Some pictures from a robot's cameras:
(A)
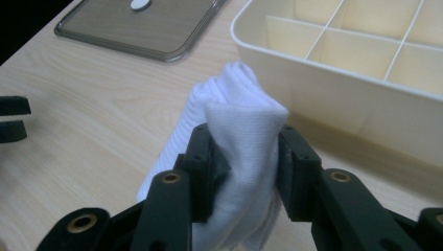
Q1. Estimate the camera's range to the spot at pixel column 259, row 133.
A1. About 78 millimeters

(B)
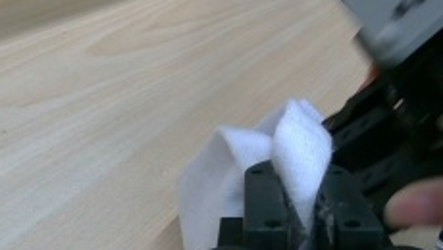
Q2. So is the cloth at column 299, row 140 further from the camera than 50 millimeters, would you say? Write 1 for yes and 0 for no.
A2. 1

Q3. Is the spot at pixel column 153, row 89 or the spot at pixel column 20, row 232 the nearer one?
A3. The spot at pixel column 20, row 232

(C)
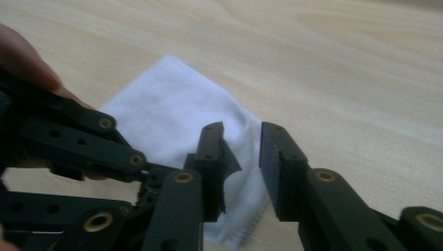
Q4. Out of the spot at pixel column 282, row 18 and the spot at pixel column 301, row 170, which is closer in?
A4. The spot at pixel column 301, row 170

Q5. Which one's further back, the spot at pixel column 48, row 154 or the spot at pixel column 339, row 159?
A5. The spot at pixel column 339, row 159

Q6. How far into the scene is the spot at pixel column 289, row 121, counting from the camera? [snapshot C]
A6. About 161 millimeters

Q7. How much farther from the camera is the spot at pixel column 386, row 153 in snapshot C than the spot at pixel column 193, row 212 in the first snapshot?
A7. 61 millimeters

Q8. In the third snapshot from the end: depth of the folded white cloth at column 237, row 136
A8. About 80 millimeters

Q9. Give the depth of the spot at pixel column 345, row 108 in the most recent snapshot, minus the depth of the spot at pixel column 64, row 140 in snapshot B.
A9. -72 millimeters

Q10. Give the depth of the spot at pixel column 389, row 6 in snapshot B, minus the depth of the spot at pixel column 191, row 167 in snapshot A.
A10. 74 millimeters

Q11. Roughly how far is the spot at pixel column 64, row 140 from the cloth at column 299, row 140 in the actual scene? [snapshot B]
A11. About 155 millimeters

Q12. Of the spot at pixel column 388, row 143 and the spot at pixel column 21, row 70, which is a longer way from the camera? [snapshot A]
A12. The spot at pixel column 21, row 70

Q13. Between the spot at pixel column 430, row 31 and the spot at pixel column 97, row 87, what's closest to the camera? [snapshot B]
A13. The spot at pixel column 430, row 31

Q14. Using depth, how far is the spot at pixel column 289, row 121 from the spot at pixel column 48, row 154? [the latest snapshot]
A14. About 142 millimeters

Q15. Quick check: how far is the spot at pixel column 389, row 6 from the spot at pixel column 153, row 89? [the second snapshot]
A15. About 159 millimeters

